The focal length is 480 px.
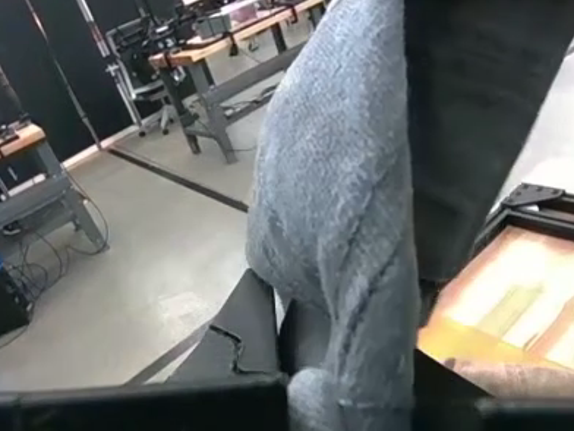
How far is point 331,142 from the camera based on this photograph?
0.079 m

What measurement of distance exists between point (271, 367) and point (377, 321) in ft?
0.051

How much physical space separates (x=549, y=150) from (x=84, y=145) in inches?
159.66

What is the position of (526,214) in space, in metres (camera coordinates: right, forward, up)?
(0.321, 0.648, 0.001)

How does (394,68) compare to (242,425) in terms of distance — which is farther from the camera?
(394,68)

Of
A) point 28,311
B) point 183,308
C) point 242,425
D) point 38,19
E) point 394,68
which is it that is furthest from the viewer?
point 38,19

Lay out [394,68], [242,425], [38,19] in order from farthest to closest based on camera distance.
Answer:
[38,19] > [394,68] > [242,425]

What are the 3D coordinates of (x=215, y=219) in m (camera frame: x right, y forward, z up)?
(-0.448, 2.954, -0.023)

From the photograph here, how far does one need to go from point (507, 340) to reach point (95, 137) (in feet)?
15.784

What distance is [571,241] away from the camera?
607 millimetres

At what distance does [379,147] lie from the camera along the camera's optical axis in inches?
2.84

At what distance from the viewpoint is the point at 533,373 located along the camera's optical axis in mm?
374

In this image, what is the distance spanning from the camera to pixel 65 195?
2.803 meters

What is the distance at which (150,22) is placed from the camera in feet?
12.511

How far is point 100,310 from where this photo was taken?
2460mm

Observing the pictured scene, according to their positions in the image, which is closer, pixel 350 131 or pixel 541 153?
pixel 350 131

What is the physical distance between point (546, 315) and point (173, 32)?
3513 millimetres

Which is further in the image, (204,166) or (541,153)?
(204,166)

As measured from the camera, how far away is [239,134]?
13.394 ft

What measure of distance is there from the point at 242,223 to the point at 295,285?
8.958 feet

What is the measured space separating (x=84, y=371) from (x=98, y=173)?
8.952 ft

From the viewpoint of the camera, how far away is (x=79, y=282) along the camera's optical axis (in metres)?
2.781

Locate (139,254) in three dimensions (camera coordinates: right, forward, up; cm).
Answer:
(-89.8, 284.8, -23.6)
